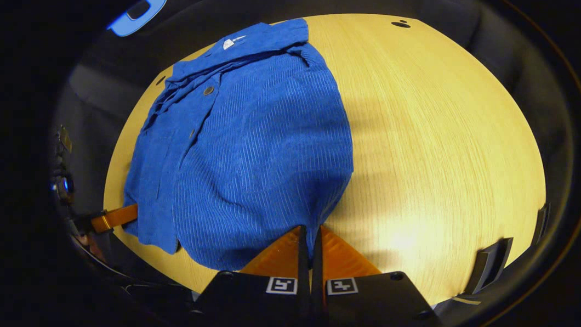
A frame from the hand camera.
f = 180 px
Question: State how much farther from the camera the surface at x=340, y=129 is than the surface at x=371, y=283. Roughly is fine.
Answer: 0.11 m.

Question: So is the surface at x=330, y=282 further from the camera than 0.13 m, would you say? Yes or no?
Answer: No.

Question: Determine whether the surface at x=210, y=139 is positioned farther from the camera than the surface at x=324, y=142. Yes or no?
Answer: Yes.

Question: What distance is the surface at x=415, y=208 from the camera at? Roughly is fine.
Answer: 0.13 m.

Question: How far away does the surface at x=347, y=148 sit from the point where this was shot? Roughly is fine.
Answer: 0.16 m.

